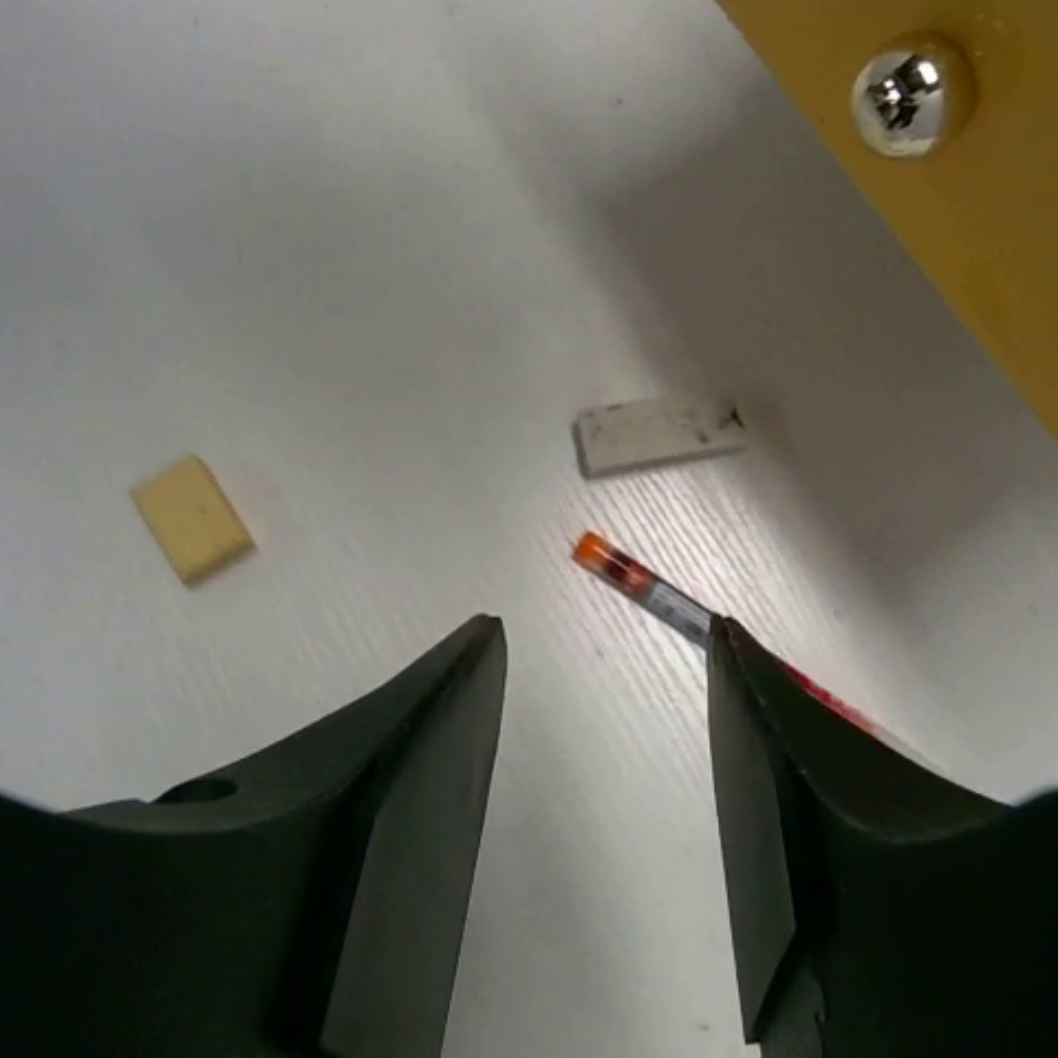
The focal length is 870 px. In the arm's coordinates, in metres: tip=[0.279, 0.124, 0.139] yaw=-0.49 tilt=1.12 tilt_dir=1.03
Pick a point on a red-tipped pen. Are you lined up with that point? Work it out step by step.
Red-tipped pen: pixel (651, 591)
Spot straight below the gripper: (575, 687)
Offset right in the picture ≈ 0.023 m
Offset up in the picture ≈ 0.029 m
Picture right, in the arm's axes = (cos(yaw), sin(yaw)) = (cos(-0.49), sin(-0.49)) = (0.882, -0.471)
Picture up, in the arm's axes = (-sin(yaw), cos(yaw)) = (0.471, 0.882)
Move = offset right * picture right + offset up * picture up = 0.023 * (0.882, -0.471) + 0.029 * (0.471, 0.882) = (0.034, 0.015) m
New position = tip + move = (0.279, 0.124) + (0.034, 0.015) = (0.313, 0.139) m
Length of the move = sqrt(0.034^2 + 0.015^2) = 0.037 m
Lined up (within 0.02 m)? 0.037 >= 0.02, so no
